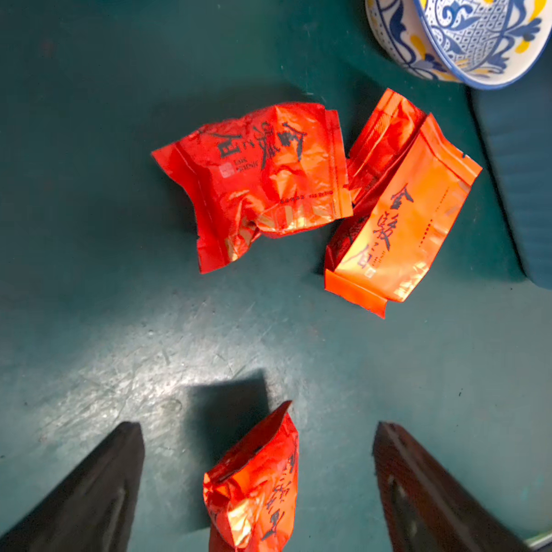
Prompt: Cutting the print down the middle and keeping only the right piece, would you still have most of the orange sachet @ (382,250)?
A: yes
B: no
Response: A

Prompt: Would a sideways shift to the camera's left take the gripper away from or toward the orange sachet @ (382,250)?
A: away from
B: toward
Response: A

